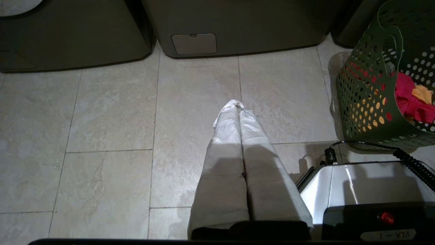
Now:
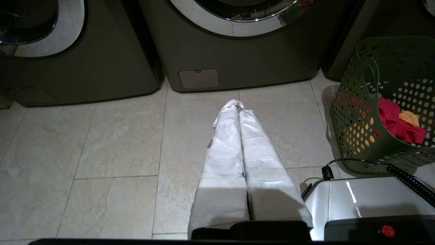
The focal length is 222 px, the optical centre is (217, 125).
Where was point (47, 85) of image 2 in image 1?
[22, 50]
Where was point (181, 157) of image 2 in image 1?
[176, 130]
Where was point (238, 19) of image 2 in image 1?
out of view
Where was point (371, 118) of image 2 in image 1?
[385, 98]
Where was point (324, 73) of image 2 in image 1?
[333, 38]
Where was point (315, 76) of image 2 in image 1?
[323, 41]
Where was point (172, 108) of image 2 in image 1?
[165, 76]
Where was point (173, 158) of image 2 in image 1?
[168, 131]
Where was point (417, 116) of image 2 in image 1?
[430, 92]
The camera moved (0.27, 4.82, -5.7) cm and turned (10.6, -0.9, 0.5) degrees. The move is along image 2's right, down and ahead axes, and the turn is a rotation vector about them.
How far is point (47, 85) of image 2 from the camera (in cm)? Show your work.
In image 1: (22, 50)
Lens distortion: small
With the camera's turn undone = (22, 50) rotated by (-10.6, 0.9, -0.5) degrees = (36, 96)
Disparity in x = 36 - 47 = -11 px
Pixels from centre = 36 - 217 = -181 px
Depth = (focal length × move right - pixels from centre × move ahead) / disparity = (222 × 0.27 - (-181) × (-5.7)) / (-11) = (59.94 - 1031.7) / (-11) = -971.76 / (-11) = 88.3 cm
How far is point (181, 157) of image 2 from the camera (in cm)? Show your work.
In image 1: (176, 130)
Lens distortion: small
With the camera's turn undone = (176, 130) rotated by (-10.6, 0.9, -0.5) degrees = (179, 172)
Disparity in y = 172 - 157 = 15 px
Pixels from centre = 172 - 125 = 47 px
Depth = (focal length × move down - pixels from centre × move ahead) / disparity = (222 × 4.82 - 47 × (-5.7)) / 15 = (1070.04 - (-267.9)) / 15 = 1337.94 / 15 = 89.2 cm
